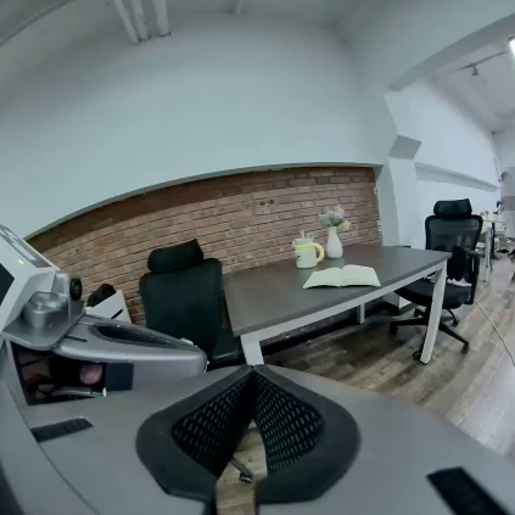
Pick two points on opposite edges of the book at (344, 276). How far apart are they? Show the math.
Real span ≈ 29.0 cm
Endpoints: (309, 277), (376, 276)
Span in pixels = √((376 - 309)² + (277 - 276)²) = 67 px
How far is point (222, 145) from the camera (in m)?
1.018
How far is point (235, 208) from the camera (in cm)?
124.6
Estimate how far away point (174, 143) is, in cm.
94.4
